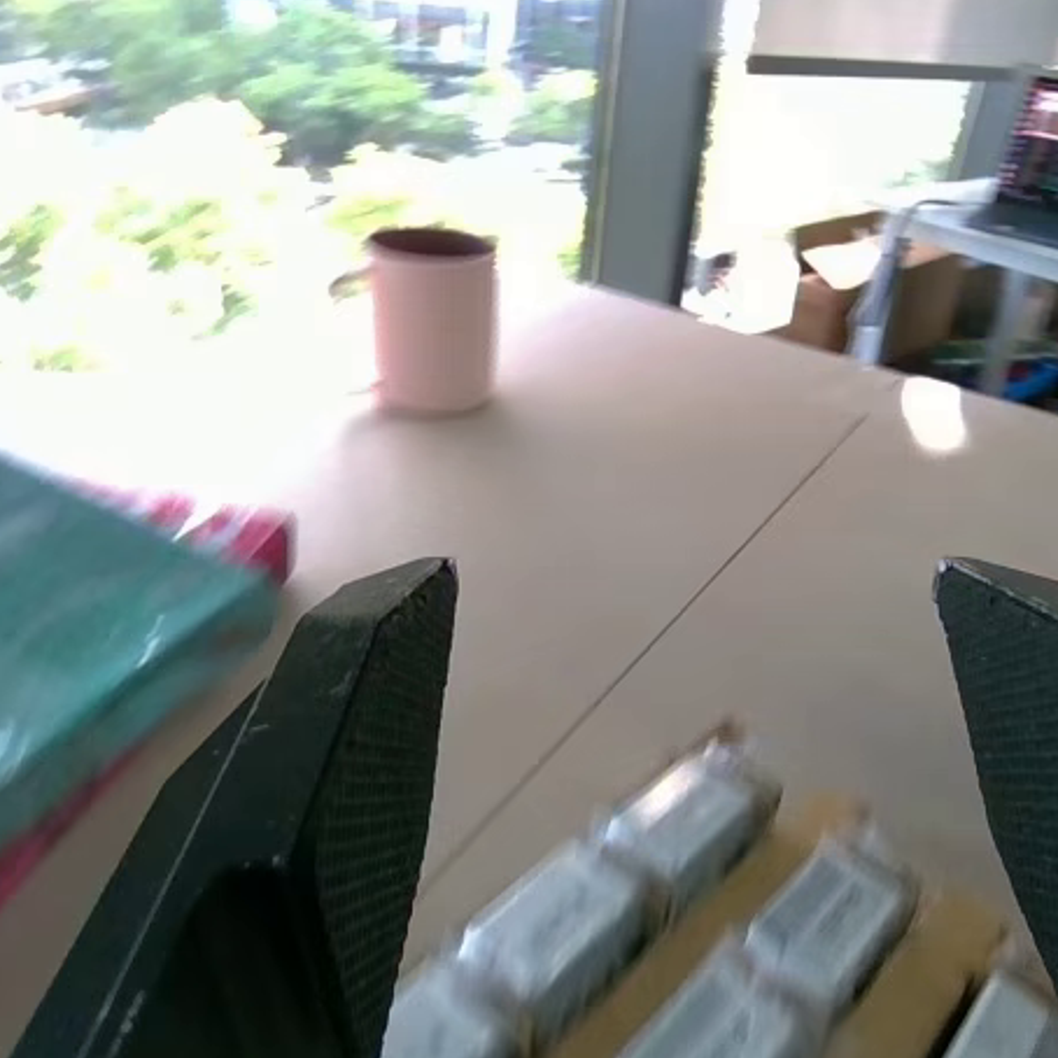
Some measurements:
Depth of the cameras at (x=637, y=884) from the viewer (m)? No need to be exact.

0.22 metres.

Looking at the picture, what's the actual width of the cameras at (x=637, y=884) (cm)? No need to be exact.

3 centimetres.

